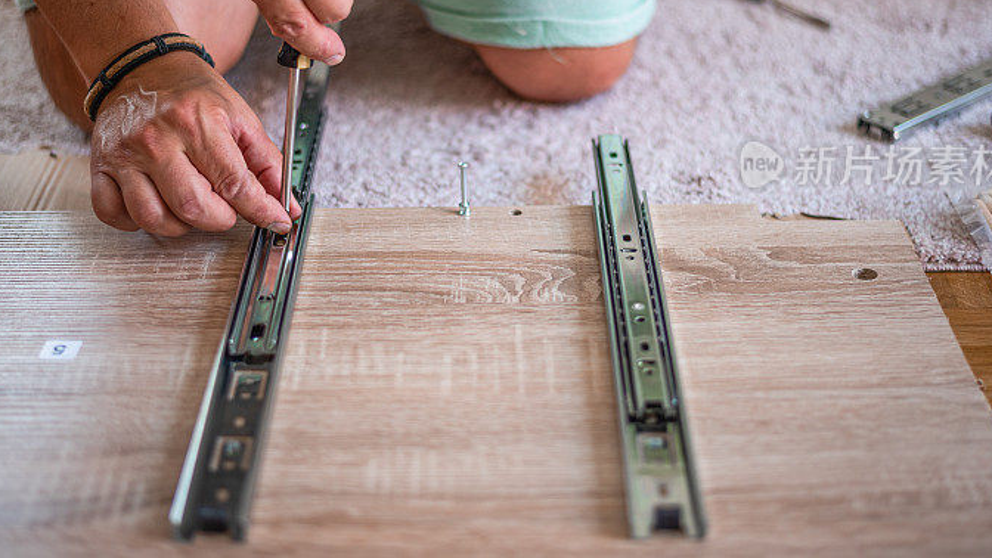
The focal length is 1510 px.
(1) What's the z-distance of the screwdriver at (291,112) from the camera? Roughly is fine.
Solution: 34 in
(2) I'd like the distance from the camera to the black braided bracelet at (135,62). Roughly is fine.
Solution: 34 in
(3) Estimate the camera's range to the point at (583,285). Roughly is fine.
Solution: 32 in
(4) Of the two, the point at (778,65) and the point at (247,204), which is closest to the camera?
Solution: the point at (247,204)
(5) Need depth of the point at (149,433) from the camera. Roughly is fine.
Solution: 29 in
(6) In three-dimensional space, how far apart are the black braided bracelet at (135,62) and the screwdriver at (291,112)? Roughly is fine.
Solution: 4 in
